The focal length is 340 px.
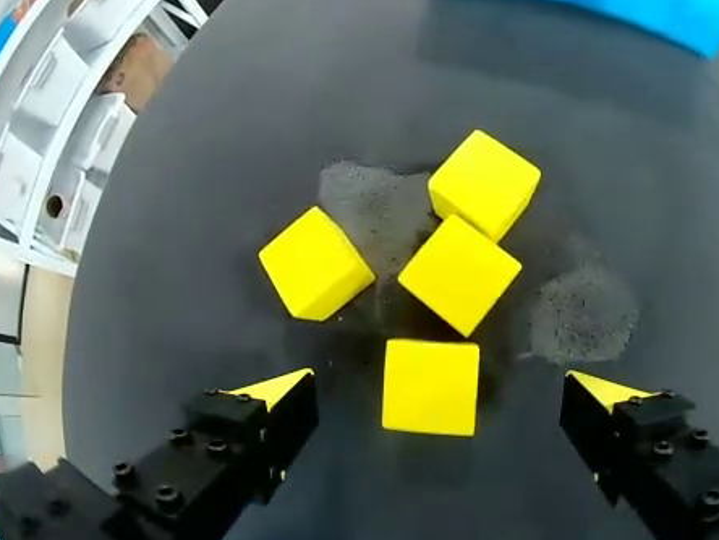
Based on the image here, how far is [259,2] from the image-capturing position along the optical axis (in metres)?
0.228

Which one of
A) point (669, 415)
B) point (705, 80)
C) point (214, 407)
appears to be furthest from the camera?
point (705, 80)

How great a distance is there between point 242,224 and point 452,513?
17.0cm

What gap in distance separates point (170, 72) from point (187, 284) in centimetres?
20.8

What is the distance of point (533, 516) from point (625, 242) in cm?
13.0

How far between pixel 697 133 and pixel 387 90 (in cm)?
18.2

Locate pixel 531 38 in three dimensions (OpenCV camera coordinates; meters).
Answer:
(0.094, -0.138, 0.147)

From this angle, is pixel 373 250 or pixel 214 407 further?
pixel 373 250

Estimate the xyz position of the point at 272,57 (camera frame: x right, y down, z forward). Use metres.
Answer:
(-0.068, -0.142, 0.198)

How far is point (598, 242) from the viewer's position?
11.9cm

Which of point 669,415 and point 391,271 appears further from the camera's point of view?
point 391,271

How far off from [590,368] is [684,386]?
53 millimetres

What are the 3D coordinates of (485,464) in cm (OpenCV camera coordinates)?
(4.7, 8.1, 11.7)

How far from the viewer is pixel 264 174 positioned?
6.88 inches

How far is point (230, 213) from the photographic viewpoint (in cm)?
17.6

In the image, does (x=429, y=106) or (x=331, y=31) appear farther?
(x=331, y=31)

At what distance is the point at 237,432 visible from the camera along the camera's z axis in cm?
7.3

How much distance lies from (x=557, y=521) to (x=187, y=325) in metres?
0.207

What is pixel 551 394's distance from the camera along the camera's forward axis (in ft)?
0.376

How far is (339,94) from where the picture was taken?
0.173 m

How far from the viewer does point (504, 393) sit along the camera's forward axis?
0.121 meters

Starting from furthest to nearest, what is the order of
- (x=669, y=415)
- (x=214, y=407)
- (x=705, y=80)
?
(x=705, y=80)
(x=214, y=407)
(x=669, y=415)

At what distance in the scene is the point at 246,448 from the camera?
0.231ft
